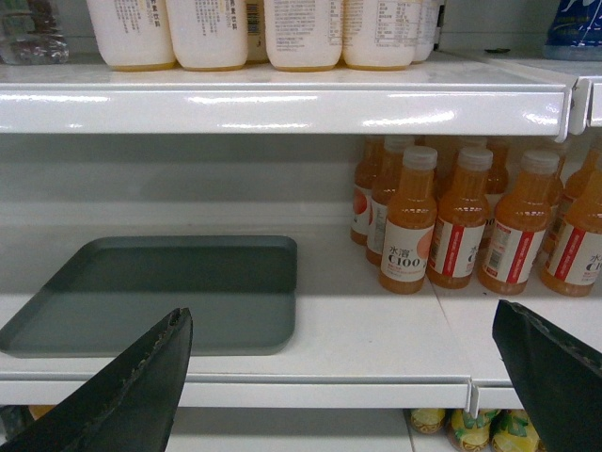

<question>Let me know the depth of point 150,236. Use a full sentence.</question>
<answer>The distance from the camera to point 150,236 is 63.1 centimeters.</answer>
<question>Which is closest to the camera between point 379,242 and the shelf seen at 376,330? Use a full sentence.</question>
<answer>Of point 379,242 and the shelf seen at 376,330, the camera is closer to the shelf seen at 376,330.</answer>
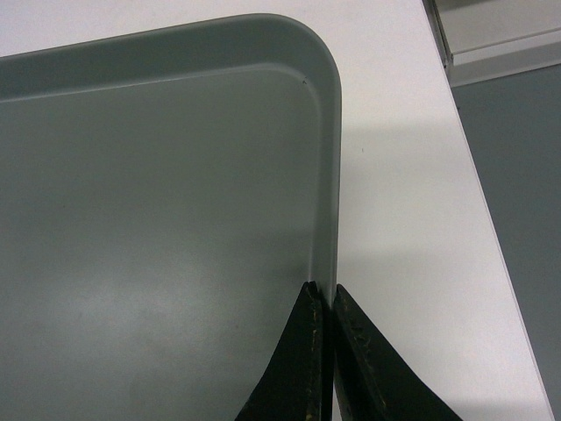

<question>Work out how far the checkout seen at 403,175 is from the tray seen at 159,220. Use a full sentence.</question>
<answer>The checkout seen at 403,175 and the tray seen at 159,220 are 15.4 centimeters apart.</answer>
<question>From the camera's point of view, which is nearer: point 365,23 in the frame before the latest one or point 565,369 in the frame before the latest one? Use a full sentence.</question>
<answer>Between point 365,23 in the frame before the latest one and point 565,369 in the frame before the latest one, the lens is nearest to point 565,369 in the frame before the latest one.</answer>
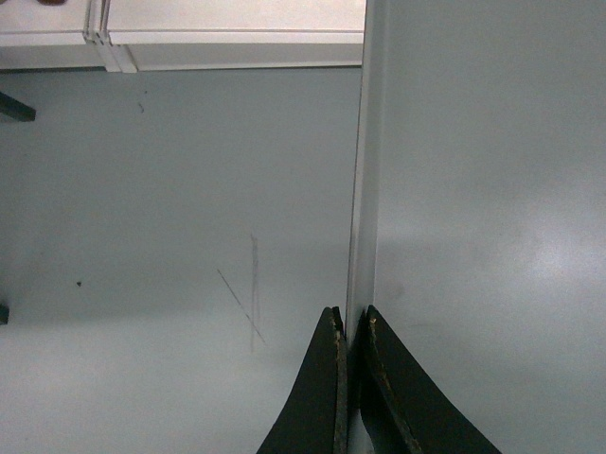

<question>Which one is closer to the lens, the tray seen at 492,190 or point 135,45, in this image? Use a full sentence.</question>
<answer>Comparing how far the tray seen at 492,190 and point 135,45 are from the camera, the nearer is the tray seen at 492,190.</answer>
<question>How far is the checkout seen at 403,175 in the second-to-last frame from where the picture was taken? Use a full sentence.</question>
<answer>The checkout seen at 403,175 in the second-to-last frame sits 21.9 centimeters from the camera.</answer>
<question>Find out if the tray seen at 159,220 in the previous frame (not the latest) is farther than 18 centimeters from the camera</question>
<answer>No</answer>
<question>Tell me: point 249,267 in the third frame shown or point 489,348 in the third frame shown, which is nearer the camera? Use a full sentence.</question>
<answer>Of point 249,267 in the third frame shown and point 489,348 in the third frame shown, the lower depth value goes to point 489,348 in the third frame shown.</answer>
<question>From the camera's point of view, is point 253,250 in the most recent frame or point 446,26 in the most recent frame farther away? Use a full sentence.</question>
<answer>Of point 446,26 in the most recent frame and point 253,250 in the most recent frame, the one farther from the camera is point 253,250 in the most recent frame.</answer>
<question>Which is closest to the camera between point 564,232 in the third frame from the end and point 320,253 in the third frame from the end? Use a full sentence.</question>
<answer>Of point 320,253 in the third frame from the end and point 564,232 in the third frame from the end, the one nearer the lens is point 564,232 in the third frame from the end.</answer>
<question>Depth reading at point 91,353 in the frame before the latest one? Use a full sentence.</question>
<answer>Seen from the camera, point 91,353 in the frame before the latest one lies at a depth of 11.2 centimeters.</answer>
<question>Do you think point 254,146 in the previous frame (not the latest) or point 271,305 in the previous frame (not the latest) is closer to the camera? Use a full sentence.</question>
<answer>Between point 254,146 in the previous frame (not the latest) and point 271,305 in the previous frame (not the latest), the one that comes first in depth is point 271,305 in the previous frame (not the latest).</answer>
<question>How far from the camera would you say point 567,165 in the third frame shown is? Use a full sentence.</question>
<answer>The scene depth at point 567,165 in the third frame shown is 12.0 centimeters.</answer>
